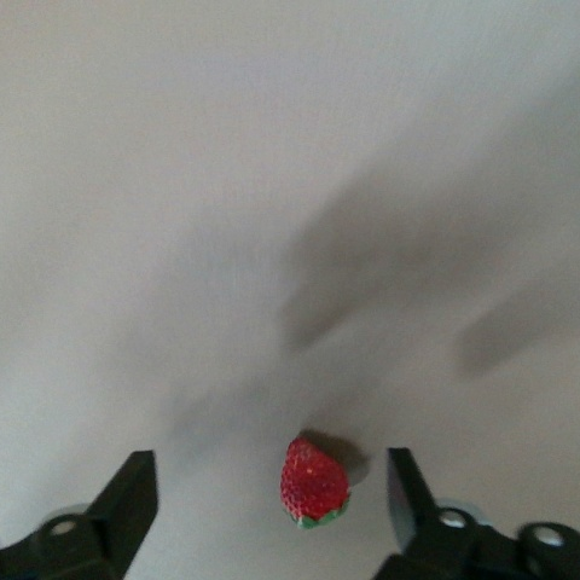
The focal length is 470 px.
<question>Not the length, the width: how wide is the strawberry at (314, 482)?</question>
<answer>about 1.2 inches</answer>
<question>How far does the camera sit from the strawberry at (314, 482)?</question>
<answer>about 7.9 inches</answer>
